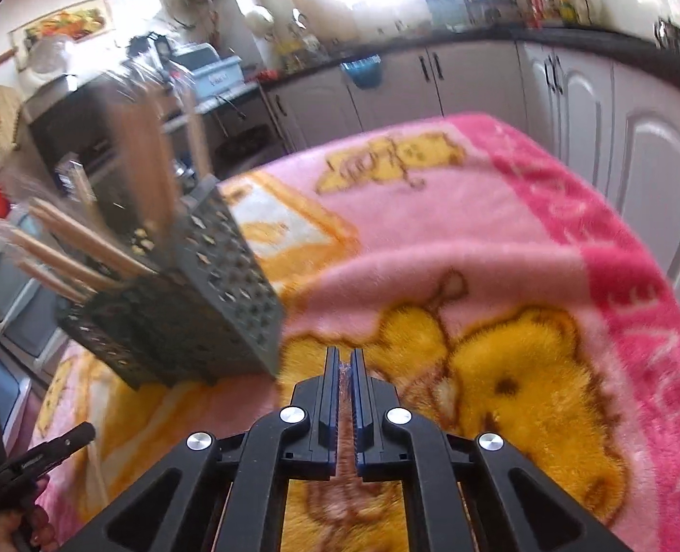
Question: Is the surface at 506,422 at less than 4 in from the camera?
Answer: no

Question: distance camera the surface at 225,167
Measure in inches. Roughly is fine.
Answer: 51 in

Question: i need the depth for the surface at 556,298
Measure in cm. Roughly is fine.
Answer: 16 cm

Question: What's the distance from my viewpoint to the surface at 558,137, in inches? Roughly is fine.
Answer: 29 in

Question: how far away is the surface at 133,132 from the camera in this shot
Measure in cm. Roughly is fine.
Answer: 9 cm

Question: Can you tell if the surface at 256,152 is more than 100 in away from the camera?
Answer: no

